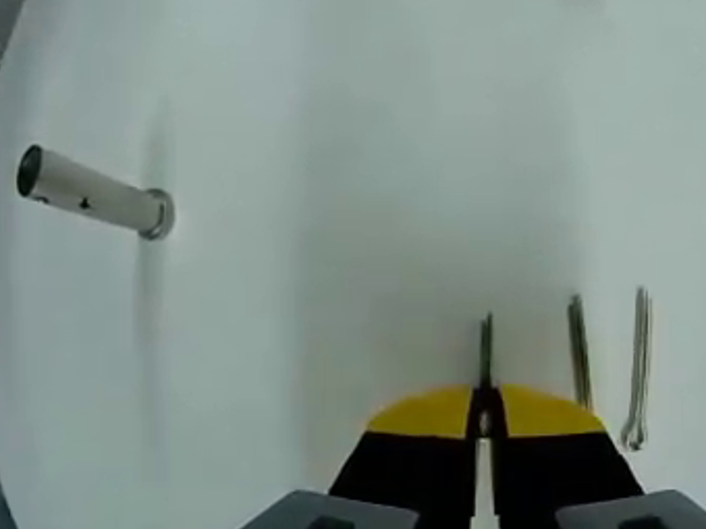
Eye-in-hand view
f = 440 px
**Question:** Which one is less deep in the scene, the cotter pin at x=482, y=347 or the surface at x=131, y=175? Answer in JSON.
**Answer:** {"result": "cotter pin at x=482, y=347"}

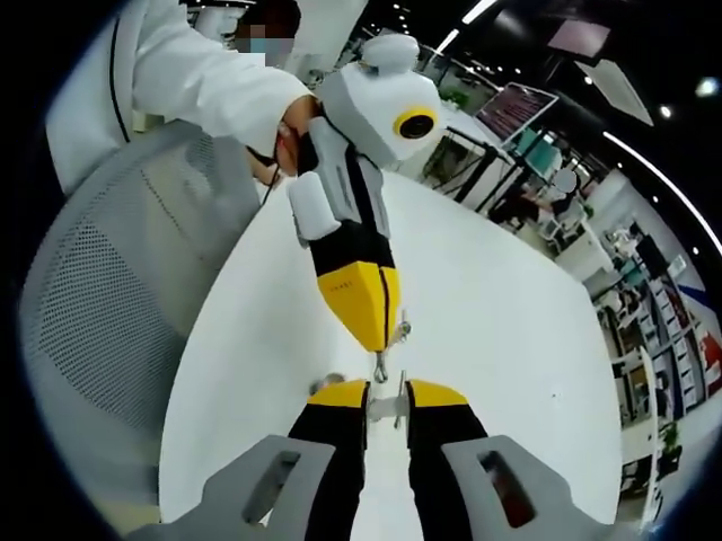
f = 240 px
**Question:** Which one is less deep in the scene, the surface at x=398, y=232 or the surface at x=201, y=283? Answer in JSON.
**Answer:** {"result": "surface at x=201, y=283"}

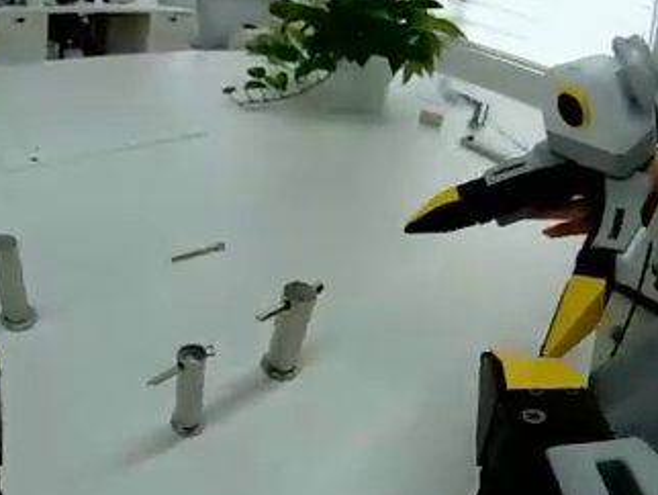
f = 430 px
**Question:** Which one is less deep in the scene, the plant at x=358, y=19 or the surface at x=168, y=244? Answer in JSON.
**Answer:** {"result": "surface at x=168, y=244"}

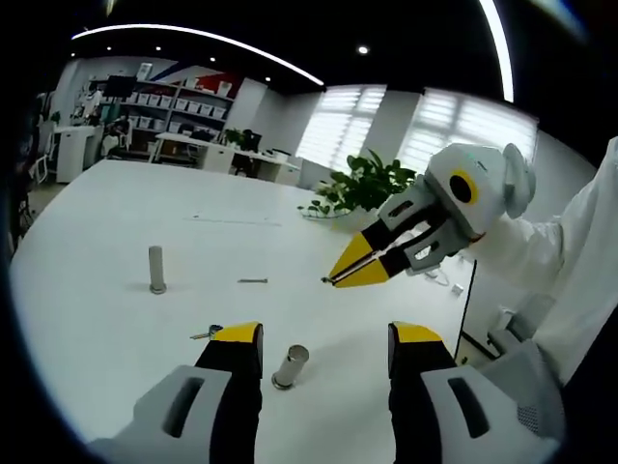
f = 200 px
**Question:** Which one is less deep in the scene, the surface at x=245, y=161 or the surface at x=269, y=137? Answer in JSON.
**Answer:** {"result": "surface at x=245, y=161"}

